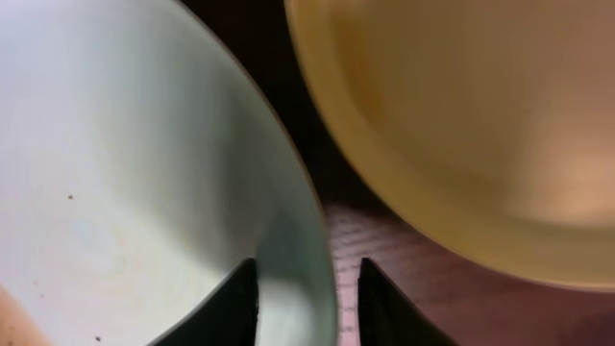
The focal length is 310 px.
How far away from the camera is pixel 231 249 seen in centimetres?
12.3

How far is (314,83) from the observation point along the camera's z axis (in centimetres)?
8.9

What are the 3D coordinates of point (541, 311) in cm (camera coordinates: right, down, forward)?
(9.1, 5.4, 11.8)

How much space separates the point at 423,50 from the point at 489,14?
2.2 cm

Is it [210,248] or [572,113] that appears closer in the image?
[572,113]

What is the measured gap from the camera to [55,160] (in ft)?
0.41

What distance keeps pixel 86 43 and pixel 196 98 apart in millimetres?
45

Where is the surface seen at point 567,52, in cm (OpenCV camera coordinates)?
(8.2, -3.7, 9.7)

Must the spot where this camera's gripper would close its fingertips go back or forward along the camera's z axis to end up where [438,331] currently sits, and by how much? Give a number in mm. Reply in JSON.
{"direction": "back", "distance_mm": 37}

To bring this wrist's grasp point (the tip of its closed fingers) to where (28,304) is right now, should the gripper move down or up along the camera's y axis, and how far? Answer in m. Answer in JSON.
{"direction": "down", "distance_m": 0.024}

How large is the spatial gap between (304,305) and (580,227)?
0.320 feet

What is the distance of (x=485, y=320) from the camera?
12.1cm

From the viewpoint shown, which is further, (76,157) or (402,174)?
(76,157)

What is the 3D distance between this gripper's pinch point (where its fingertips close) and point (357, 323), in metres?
0.05

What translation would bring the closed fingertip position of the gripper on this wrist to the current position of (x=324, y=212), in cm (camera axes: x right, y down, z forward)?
(0.8, -1.9, 2.4)

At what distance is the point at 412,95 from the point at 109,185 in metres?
0.12

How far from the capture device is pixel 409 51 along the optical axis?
0.10 m

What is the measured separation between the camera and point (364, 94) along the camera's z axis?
10.2 cm

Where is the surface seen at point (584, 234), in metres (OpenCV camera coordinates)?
(0.088, 0.020, 0.097)

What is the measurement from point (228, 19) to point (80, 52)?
2.19 inches

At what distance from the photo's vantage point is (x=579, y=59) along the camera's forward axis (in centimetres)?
9.7

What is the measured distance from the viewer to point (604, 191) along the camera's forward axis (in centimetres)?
10.0

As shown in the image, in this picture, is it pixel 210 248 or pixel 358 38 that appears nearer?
pixel 358 38

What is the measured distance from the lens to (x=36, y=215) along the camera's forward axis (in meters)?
0.13

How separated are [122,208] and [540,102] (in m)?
0.16
